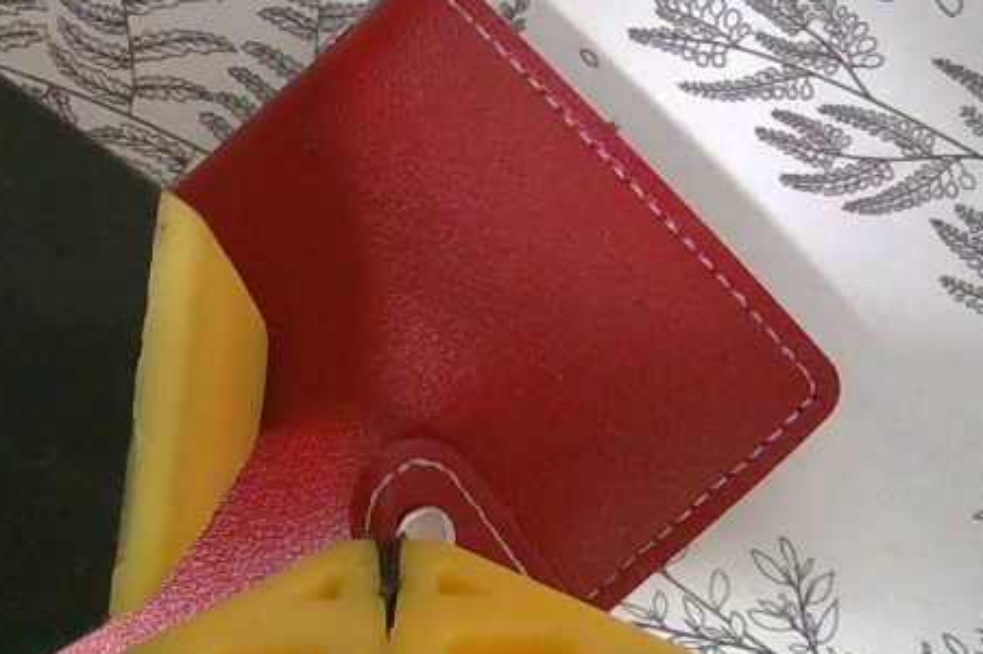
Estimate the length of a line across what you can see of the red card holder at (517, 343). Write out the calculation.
Physical size ≈ 9.1 cm
Opposite edges: (129, 642), (647, 169)
Size in the image = √((647 - 129)² + (642 - 169)²) = 701 px
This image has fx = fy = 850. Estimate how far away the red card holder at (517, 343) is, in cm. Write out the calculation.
Depth = focal length · physical size / size in the image = 850 · 9.1 / 701 = 11.0 cm
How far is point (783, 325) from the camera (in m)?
0.10
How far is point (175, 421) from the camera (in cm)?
7.2
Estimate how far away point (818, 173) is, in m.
0.12
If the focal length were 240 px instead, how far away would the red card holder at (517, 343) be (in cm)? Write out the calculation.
Depth = focal length · physical size / size in the image = 240 · 9.1 / 701 = 3.1 cm
